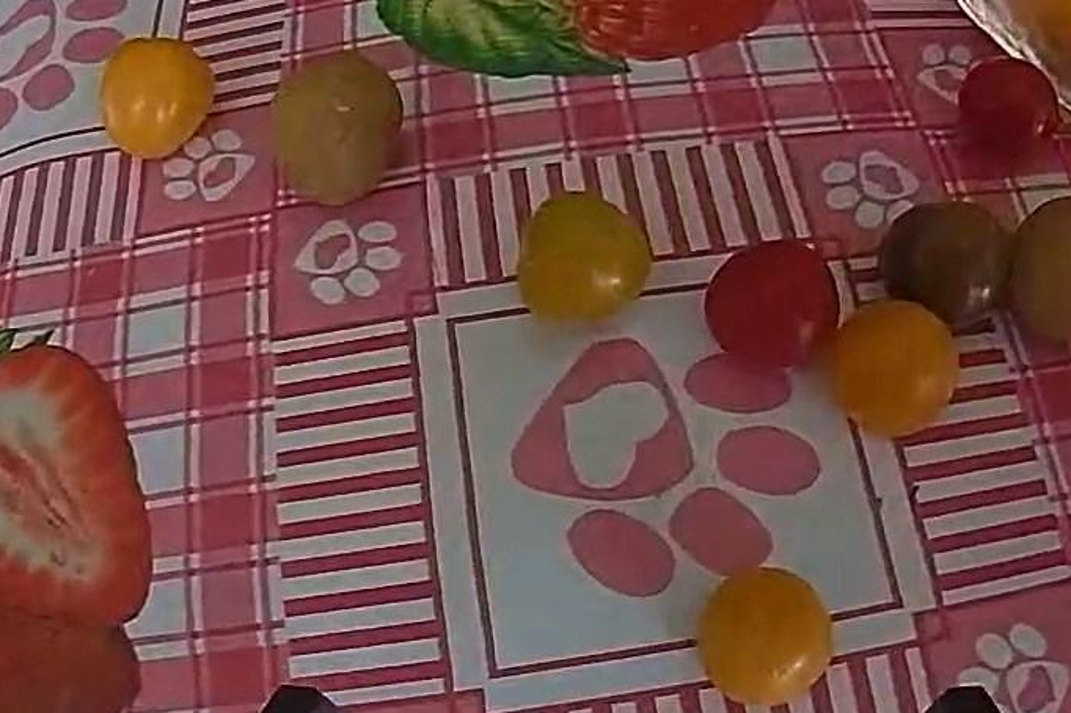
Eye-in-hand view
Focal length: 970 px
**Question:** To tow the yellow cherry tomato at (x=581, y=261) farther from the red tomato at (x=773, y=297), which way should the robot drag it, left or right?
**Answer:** left

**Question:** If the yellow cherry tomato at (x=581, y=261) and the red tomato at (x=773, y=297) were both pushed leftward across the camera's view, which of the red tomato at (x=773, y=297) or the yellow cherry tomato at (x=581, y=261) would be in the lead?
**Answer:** the yellow cherry tomato

